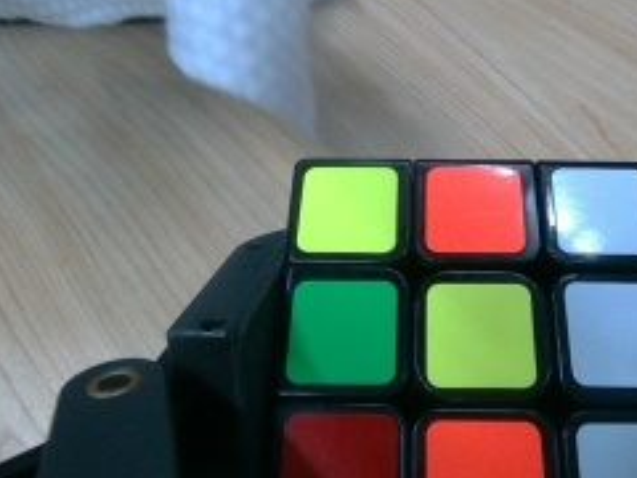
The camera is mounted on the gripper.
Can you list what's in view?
I can see a multicoloured puzzle cube, part of a black gripper, and a pale bluish-white textured item at the top.
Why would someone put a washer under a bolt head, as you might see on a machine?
A washer spreads the bolt's clamping load and helps protect the surface beneath it.
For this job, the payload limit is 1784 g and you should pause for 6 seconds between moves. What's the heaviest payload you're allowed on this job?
1784 g
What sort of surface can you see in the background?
A light wood-grain surface
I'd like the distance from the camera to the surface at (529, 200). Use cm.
9.0
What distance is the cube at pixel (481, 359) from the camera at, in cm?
8.0
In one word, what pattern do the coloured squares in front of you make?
Grid
